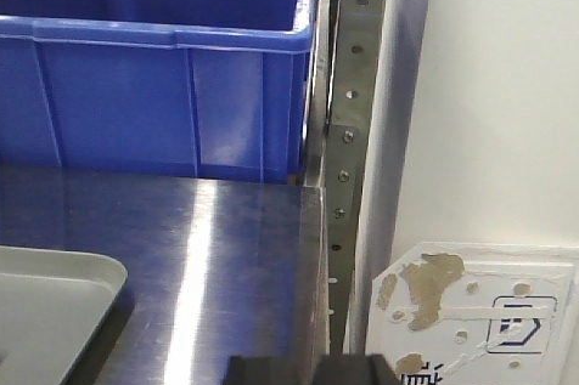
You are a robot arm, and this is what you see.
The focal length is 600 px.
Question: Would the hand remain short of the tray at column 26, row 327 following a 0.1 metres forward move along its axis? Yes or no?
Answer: yes

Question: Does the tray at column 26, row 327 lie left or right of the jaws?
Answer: left

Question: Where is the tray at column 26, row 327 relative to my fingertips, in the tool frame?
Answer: left: 0.156 metres; down: 0.101 metres; forward: 0.201 metres

